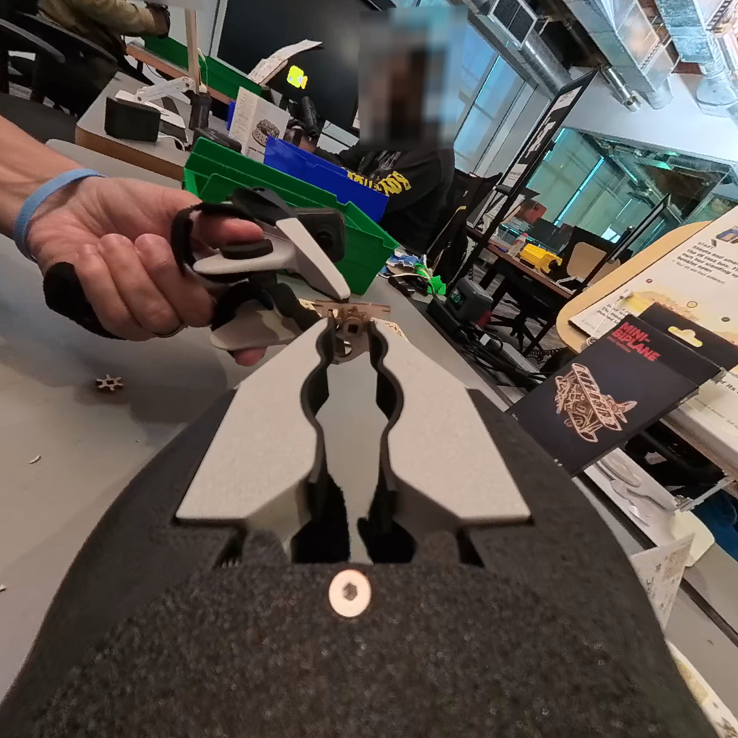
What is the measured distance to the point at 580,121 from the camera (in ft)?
16.305

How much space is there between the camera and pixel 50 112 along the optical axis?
3.389ft

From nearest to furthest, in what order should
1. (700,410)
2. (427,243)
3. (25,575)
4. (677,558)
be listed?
(25,575), (677,558), (700,410), (427,243)

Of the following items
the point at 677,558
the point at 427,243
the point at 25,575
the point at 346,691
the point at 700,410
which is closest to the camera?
the point at 346,691

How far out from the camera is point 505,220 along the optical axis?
3.386 meters

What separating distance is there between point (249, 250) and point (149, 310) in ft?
0.227

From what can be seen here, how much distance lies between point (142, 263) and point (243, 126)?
994 millimetres

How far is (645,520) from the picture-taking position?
1.345ft

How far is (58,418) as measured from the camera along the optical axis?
193 mm

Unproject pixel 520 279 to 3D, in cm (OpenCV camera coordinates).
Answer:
(116.9, -70.1, 267.8)

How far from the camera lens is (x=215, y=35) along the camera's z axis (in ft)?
11.623

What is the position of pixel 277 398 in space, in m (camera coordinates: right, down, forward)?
(-0.025, 0.008, 0.091)

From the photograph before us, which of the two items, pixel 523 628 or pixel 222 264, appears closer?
pixel 523 628

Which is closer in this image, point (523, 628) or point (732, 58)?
point (523, 628)

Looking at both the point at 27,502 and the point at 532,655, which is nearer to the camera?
the point at 532,655

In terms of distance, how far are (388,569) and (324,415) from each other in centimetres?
25.3

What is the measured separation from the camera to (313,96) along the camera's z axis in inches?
124.55

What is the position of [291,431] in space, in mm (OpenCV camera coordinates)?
(-19, 15, 82)

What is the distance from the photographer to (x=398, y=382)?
9.8 cm

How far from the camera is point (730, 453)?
324 millimetres

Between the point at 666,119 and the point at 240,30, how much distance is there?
4.989 meters

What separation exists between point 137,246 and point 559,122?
1114mm

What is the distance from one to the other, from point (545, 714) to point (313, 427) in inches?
2.34
